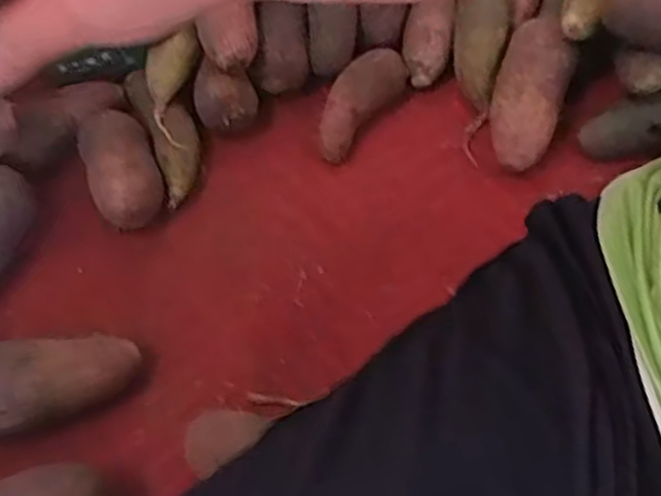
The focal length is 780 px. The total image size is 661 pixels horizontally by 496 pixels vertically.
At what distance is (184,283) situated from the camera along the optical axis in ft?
2.564

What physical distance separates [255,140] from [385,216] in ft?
0.539

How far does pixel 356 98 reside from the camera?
83.5 centimetres

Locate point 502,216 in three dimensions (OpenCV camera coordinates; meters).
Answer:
(0.181, -0.034, 0.825)

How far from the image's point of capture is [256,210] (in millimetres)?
821

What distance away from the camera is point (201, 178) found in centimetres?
82.5

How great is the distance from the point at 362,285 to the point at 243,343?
0.436 ft

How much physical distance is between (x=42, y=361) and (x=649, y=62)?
0.636 meters

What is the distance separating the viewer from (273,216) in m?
0.822

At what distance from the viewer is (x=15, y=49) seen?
0.984 ft

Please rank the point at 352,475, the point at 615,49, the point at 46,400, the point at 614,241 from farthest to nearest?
the point at 615,49 → the point at 46,400 → the point at 614,241 → the point at 352,475

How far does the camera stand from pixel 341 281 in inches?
30.78

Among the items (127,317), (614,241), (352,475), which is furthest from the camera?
(127,317)

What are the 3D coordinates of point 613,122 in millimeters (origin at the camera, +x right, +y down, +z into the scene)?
(298, -131, 823)

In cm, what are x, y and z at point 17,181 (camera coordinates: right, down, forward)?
(-30.9, -6.5, 77.5)

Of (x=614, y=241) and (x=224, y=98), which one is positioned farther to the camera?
(x=224, y=98)

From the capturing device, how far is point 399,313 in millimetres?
771

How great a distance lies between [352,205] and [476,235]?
0.132 meters

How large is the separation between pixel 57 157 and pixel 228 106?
0.589 ft

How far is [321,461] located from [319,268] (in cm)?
46.2

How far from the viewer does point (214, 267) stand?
0.792 m

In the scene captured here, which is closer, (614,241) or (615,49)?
(614,241)

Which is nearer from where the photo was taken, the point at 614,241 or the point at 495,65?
the point at 614,241
